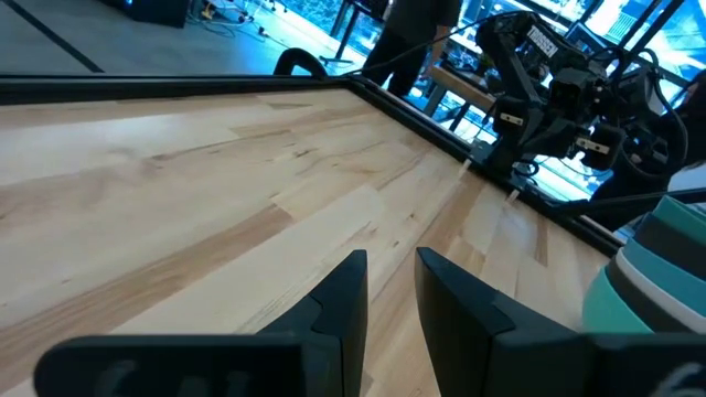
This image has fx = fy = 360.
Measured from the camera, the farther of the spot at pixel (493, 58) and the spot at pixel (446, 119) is the spot at pixel (446, 119).
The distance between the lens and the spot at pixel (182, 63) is 267.2 cm.
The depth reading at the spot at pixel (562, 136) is 51.8 cm.
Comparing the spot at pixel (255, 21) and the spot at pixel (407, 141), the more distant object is the spot at pixel (255, 21).
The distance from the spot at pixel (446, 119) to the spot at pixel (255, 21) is 285.4 cm.
